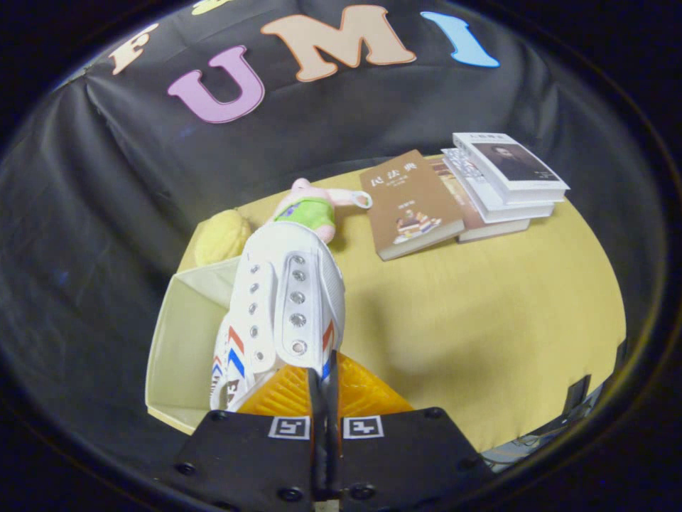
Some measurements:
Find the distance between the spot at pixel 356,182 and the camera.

60.8 cm or so.

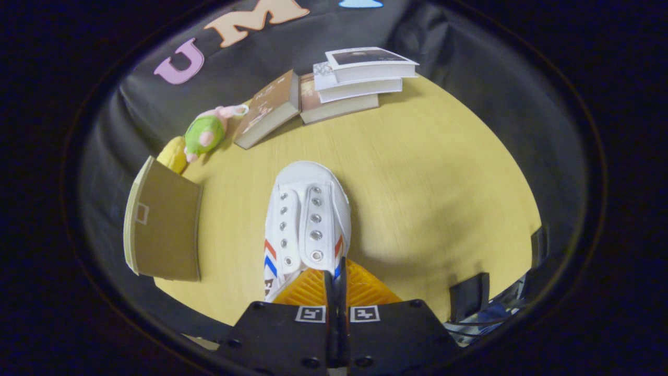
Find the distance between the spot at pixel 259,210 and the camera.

27.3 cm or so.

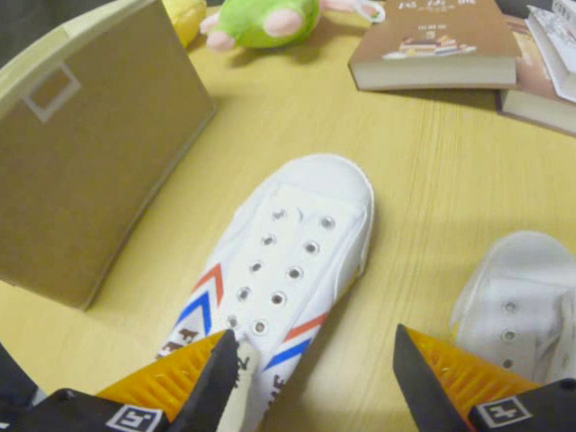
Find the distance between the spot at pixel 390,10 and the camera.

34.7 cm or so.

